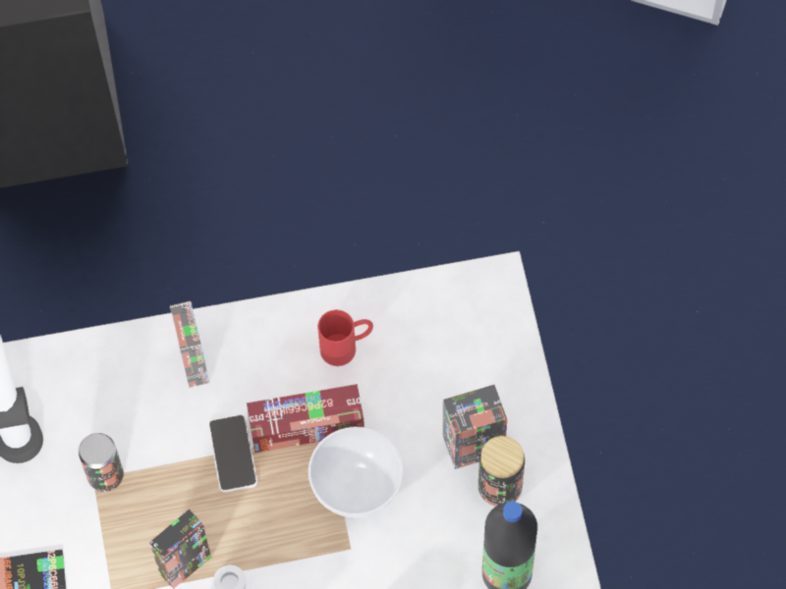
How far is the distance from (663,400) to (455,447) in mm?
1215

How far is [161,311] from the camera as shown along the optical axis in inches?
205.85

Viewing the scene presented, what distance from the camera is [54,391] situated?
4.178 metres

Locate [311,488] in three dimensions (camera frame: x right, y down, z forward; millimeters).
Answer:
(-141, 337, 4018)

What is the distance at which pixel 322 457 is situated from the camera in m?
4.075

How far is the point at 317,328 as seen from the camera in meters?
4.112

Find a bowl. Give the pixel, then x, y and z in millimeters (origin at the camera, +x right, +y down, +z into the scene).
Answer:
[356,472], at (-65, 316, 4096)

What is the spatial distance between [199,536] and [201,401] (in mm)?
331

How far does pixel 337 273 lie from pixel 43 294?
669mm

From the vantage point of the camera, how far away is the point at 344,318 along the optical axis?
163.27 inches

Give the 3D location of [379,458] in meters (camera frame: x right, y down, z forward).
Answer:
(-0.023, 0.291, 4.091)

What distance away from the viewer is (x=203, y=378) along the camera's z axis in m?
4.156

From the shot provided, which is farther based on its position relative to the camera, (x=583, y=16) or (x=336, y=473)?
(x=583, y=16)

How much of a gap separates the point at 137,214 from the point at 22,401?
1418 mm

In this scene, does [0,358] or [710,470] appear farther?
[710,470]

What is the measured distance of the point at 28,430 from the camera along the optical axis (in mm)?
4085

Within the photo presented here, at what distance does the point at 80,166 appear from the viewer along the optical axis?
5350 millimetres

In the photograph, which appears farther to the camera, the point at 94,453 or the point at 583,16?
the point at 583,16
